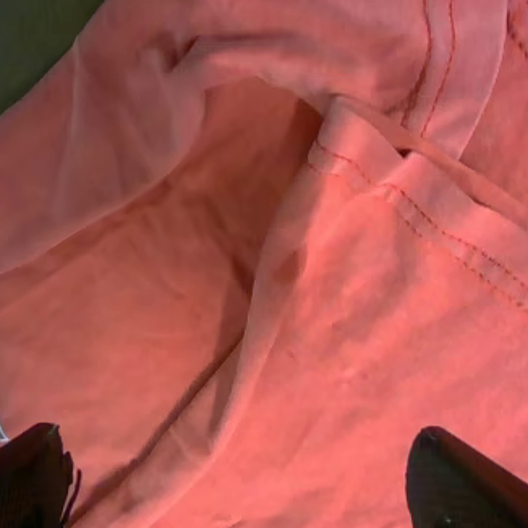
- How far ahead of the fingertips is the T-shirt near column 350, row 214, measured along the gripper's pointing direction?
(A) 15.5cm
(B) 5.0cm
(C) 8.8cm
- (C) 8.8cm
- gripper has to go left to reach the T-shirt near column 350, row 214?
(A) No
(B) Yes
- (A) No
